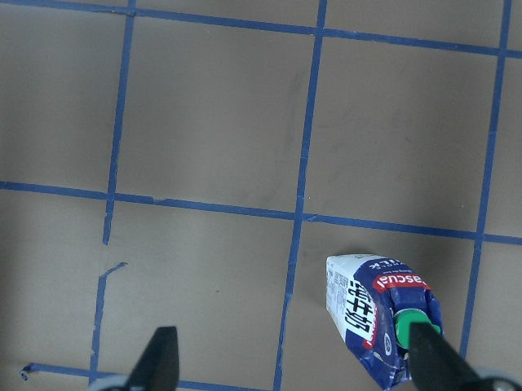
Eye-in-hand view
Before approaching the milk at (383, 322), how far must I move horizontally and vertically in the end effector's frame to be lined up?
right 9.0 cm, down 6.7 cm
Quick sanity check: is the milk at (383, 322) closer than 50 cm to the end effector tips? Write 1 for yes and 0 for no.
1
